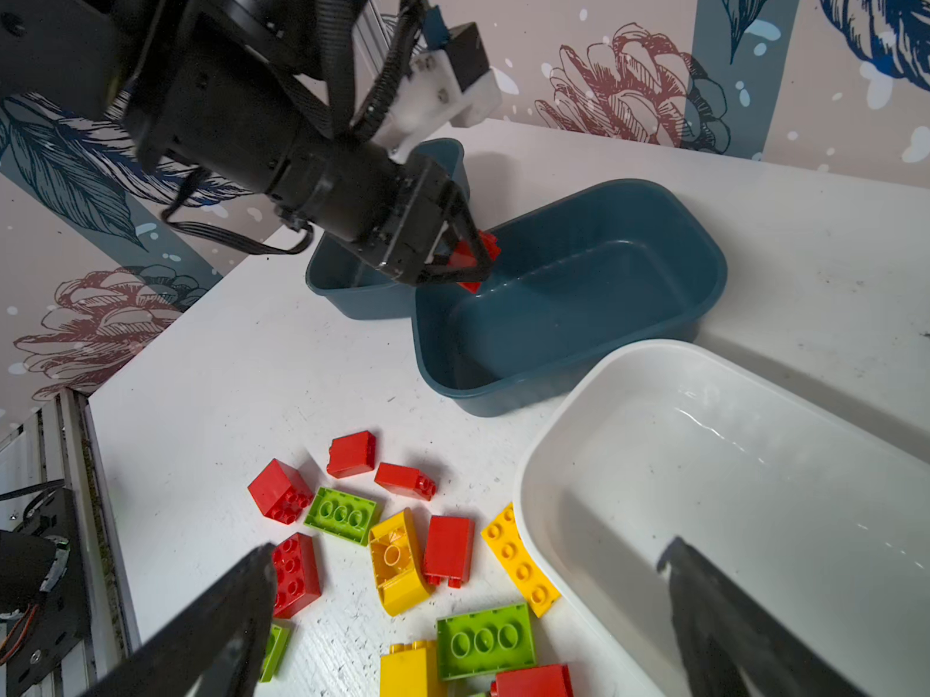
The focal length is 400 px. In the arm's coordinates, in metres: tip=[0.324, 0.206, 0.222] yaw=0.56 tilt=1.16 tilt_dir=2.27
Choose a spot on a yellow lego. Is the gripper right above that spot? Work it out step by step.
Yellow lego: pixel (500, 534)
Spot straight below the gripper: (572, 632)
Offset right in the image: about -0.041 m
Offset up in the image: about 0.055 m
Image right, in the arm's axes = (cos(yaw), sin(yaw)) = (cos(0.56), sin(0.56)) = (0.847, 0.531)
Image up, in the arm's axes = (-sin(yaw), cos(yaw)) = (-0.531, 0.847)
Move = offset right * image right + offset up * image up = -0.041 * (0.847, 0.531) + 0.055 * (-0.531, 0.847) = (-0.064, 0.025) m
Target = tip + move = (0.324, 0.206) + (-0.064, 0.025) = (0.260, 0.231) m
Length of the move = sqrt((-0.064)^2 + 0.025^2) = 0.069 m
Lined up (within 0.02 m)? 0.069 >= 0.02, so no
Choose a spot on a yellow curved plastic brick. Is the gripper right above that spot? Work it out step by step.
Yellow curved plastic brick: pixel (410, 673)
Spot straight below the gripper: (572, 632)
Offset right in the image: about -0.097 m
Offset up in the image: about -0.019 m
Image right, in the arm's axes = (cos(yaw), sin(yaw)) = (cos(0.56), sin(0.56)) = (0.847, 0.531)
Image up, in the arm's axes = (-sin(yaw), cos(yaw)) = (-0.531, 0.847)
Move = offset right * image right + offset up * image up = -0.097 * (0.847, 0.531) + (-0.019) * (-0.531, 0.847) = (-0.072, -0.068) m
Target = tip + move = (0.324, 0.206) + (-0.072, -0.068) = (0.252, 0.138) m
Length of the move = sqrt((-0.072)^2 + (-0.068)^2) = 0.099 m
Lined up (within 0.02 m)? 0.099 >= 0.02, so no
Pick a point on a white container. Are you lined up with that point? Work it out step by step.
White container: pixel (887, 561)
Spot straight below the gripper: (572, 632)
Offset right in the image: about 0.179 m
Offset up in the image: about 0.025 m
Image right, in the arm's axes = (cos(yaw), sin(yaw)) = (cos(0.56), sin(0.56)) = (0.847, 0.531)
Image up, in the arm's axes = (-sin(yaw), cos(yaw)) = (-0.531, 0.847)
Move = offset right * image right + offset up * image up = 0.179 * (0.847, 0.531) + 0.025 * (-0.531, 0.847) = (0.138, 0.116) m
Target = tip + move = (0.324, 0.206) + (0.138, 0.116) = (0.462, 0.322) m
Length of the move = sqrt(0.138^2 + 0.116^2) = 0.180 m
Lined up (within 0.02 m)? 0.180 >= 0.02, so no
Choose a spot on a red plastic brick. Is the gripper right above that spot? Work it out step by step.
Red plastic brick: pixel (449, 529)
Spot straight below the gripper: (572, 632)
Offset right in the image: about -0.080 m
Offset up in the image: about 0.061 m
Image right, in the arm's axes = (cos(yaw), sin(yaw)) = (cos(0.56), sin(0.56)) = (0.847, 0.531)
Image up, in the arm's axes = (-sin(yaw), cos(yaw)) = (-0.531, 0.847)
Move = offset right * image right + offset up * image up = -0.080 * (0.847, 0.531) + 0.061 * (-0.531, 0.847) = (-0.100, 0.009) m
Target = tip + move = (0.324, 0.206) + (-0.100, 0.009) = (0.224, 0.215) m
Length of the move = sqrt((-0.100)^2 + 0.009^2) = 0.100 m
Lined up (within 0.02 m)? 0.100 >= 0.02, so no
